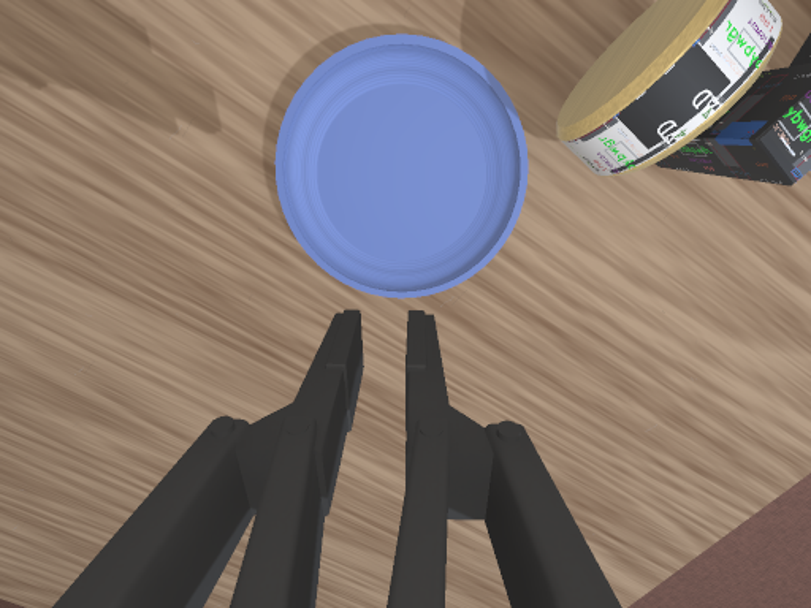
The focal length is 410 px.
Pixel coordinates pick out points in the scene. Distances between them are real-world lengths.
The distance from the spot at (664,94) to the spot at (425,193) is 5 in.
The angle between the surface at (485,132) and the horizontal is 17 degrees.
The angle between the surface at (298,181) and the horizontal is 25 degrees.
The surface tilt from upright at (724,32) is 78 degrees.
